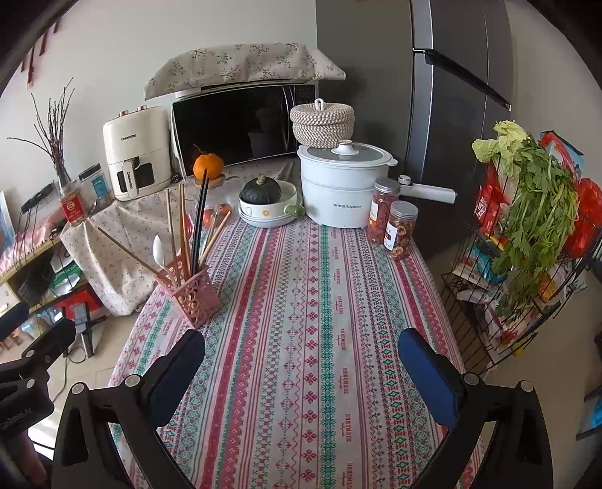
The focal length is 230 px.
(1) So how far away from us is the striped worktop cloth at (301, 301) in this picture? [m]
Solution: From the lens, the striped worktop cloth at (301, 301) is about 0.407 m away.
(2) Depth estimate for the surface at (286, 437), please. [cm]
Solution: Measured from the camera, the surface at (286, 437) is 23.1 cm away.
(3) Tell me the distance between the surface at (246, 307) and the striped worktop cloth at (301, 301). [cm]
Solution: The Euclidean distance from the surface at (246, 307) to the striped worktop cloth at (301, 301) measures 9.9 cm.
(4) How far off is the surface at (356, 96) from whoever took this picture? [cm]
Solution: Seen from the camera, the surface at (356, 96) lies at a depth of 65.3 cm.
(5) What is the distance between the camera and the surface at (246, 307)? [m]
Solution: From the lens, the surface at (246, 307) is about 0.399 m away.
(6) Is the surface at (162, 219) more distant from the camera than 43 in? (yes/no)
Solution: no
